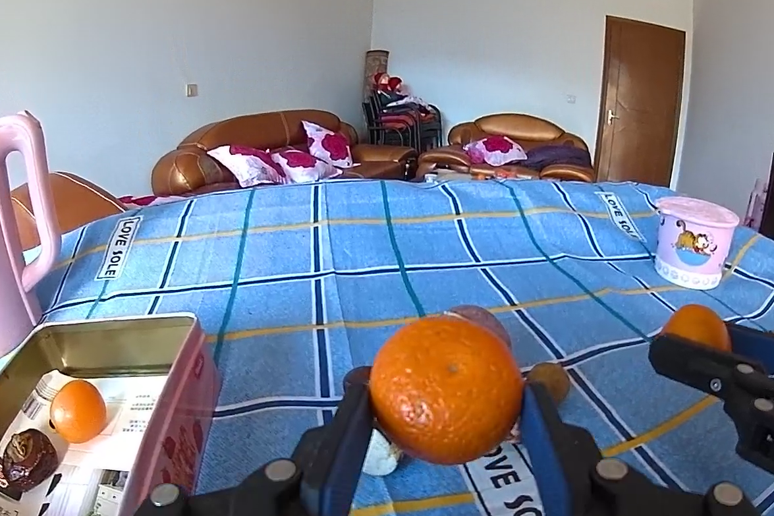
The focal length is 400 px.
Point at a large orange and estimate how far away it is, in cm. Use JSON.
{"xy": [446, 391], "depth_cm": 10.5}
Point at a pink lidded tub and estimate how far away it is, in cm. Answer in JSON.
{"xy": [695, 241], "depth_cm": 36.5}
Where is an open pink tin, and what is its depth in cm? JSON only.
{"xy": [174, 412], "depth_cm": 14.9}
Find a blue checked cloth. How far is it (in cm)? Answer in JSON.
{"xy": [352, 268], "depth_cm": 36.3}
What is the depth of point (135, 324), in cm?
19.6
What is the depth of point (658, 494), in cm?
6.5
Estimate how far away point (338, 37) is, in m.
3.397
